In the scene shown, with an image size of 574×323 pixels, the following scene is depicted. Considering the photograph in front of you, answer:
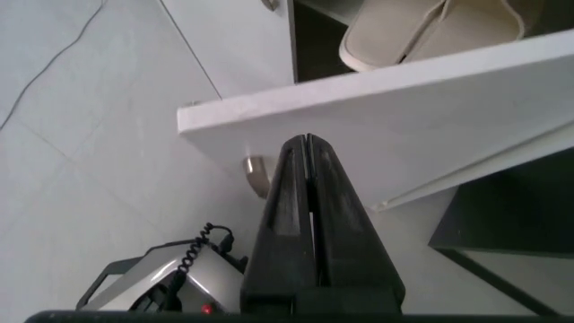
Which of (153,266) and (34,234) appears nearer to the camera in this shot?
(153,266)

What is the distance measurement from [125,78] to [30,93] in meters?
0.45

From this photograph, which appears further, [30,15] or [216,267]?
[30,15]

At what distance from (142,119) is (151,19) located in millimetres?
430

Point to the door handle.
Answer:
(257, 170)

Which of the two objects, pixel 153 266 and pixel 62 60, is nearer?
pixel 153 266

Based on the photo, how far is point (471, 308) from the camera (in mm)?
838

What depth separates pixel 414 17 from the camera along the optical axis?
38.6 centimetres

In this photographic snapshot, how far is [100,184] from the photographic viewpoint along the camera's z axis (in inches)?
43.40

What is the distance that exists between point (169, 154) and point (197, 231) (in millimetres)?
301

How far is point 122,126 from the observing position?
1112 millimetres

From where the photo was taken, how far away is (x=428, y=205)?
3.079 feet

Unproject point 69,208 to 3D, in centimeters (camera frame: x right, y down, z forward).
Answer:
(-80.9, 18.3, 109.7)

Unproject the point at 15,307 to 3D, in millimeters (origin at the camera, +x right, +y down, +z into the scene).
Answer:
(-957, 527, 1042)

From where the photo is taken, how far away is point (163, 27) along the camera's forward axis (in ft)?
3.83

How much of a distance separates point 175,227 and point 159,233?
2.47 inches

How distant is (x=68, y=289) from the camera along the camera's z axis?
1.03 meters

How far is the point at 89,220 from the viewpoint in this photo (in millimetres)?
1080
